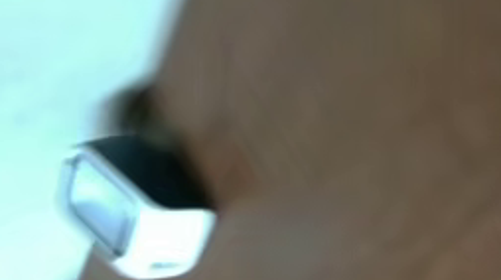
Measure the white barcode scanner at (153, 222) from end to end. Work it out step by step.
True size: about 14.1 cm
Endpoints: (90, 142), (190, 270)
Apparent size = sqrt((190 - 90)^2 + (270 - 142)^2) = 162 px
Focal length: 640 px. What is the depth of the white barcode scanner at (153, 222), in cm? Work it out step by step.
Depth = focal length * true size / apparent size = 640 * 14.1 / 162 = 55.7 cm
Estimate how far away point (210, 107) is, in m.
0.515
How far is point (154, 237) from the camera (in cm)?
51.9
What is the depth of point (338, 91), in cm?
39.6
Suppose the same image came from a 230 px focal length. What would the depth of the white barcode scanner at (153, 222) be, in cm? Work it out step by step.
Depth = focal length * true size / apparent size = 230 * 14.1 / 162 = 20.0 cm
